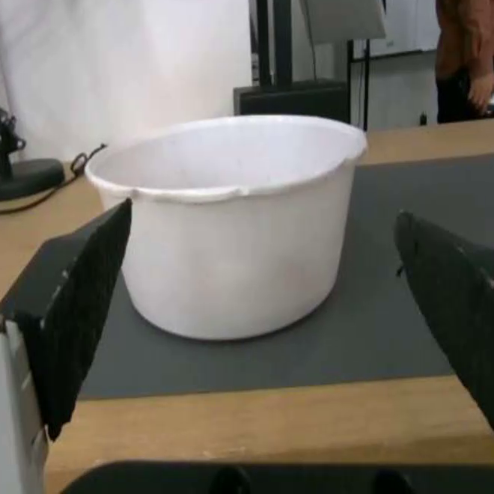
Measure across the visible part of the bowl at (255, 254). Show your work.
True size: about 21.6 cm
Edges: (214, 119), (279, 329)
Size in the image = sqrt((279 - 214)^2 + (329 - 119)^2) = 220 px
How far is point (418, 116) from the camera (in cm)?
298.7
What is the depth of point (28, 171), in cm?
65.1
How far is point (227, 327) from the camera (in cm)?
25.5
